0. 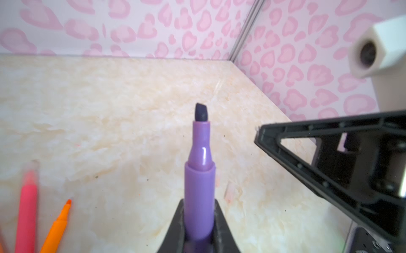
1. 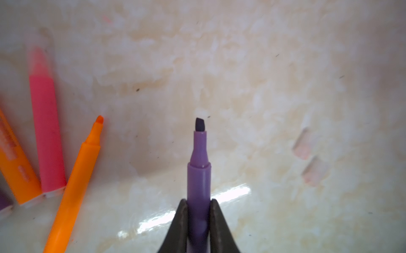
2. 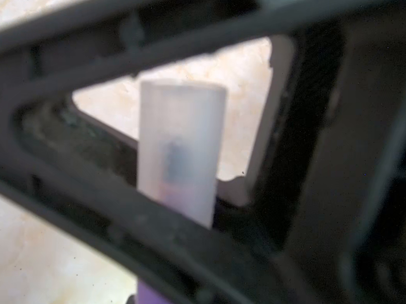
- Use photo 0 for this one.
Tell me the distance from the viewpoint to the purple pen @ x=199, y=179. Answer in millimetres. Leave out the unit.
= 61
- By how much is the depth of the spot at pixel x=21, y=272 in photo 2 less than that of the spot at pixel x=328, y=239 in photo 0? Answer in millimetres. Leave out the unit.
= 129
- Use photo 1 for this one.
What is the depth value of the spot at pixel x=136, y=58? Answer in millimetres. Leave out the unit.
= 152
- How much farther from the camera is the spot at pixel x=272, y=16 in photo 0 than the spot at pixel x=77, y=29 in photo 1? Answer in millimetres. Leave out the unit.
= 471
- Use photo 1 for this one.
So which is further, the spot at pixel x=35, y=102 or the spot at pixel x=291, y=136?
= spot at pixel x=291, y=136
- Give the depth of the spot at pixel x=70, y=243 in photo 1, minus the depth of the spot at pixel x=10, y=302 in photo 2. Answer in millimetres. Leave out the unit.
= -42
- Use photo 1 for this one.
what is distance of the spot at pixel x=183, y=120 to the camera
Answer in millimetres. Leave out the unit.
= 162
